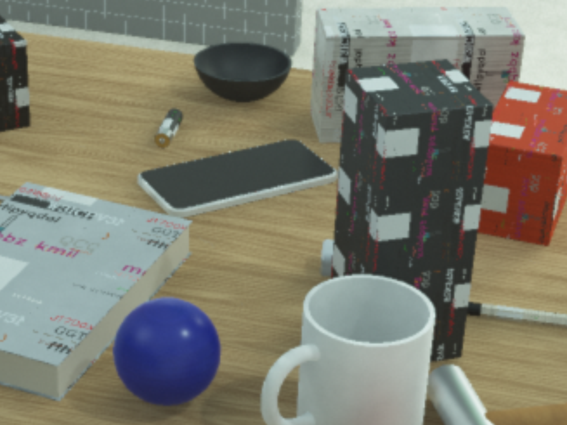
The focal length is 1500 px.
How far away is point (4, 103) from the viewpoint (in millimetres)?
1272

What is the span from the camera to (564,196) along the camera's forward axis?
1.20m

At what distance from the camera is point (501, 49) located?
1268 mm

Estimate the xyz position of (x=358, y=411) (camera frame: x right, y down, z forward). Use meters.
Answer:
(0.044, 0.118, 0.889)

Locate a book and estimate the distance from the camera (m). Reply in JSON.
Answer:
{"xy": [33, 290], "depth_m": 1.013}

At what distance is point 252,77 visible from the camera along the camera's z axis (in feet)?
4.57

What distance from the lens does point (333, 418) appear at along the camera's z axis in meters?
0.90

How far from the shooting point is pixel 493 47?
126.6 centimetres

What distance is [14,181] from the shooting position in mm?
1208

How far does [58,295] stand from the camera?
1009 millimetres

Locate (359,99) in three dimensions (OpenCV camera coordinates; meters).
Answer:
(0.047, -0.070, 0.946)
